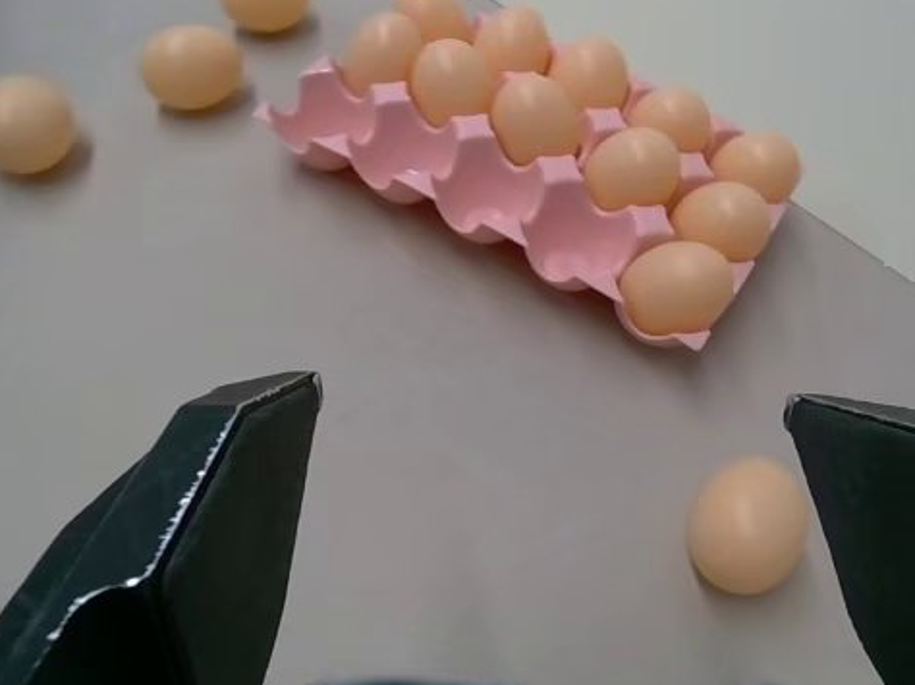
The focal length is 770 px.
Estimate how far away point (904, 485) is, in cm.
7.7
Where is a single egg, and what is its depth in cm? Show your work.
Location: (746, 523)
Endpoints: (748, 456), (748, 595)
Size in pixels = 595 - 456 = 139 px
Real size ≈ 4.6 cm
Distance = focal length · real size / size in pixels = 770 · 4.6 / 139 = 25.5 cm
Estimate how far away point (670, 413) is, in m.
0.30
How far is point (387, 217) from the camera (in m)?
0.35
